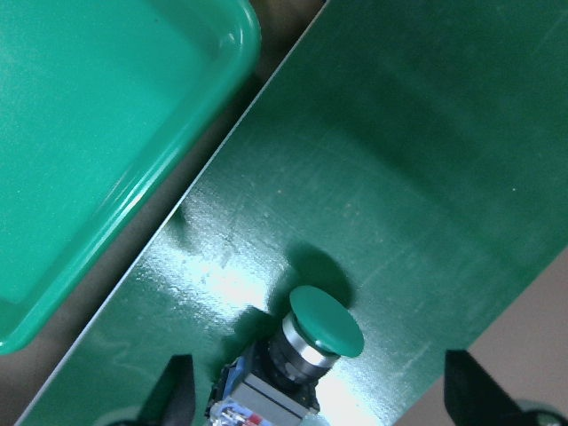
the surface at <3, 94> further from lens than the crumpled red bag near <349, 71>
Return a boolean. This image doesn't seem to have a crumpled red bag in it.
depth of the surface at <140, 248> Maybe 25.5 cm.
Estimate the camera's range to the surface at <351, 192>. 18.1 cm from the camera.
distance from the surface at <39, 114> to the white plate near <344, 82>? I can't find the white plate in this picture.
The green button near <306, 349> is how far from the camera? Somewhere near 17.0 cm.
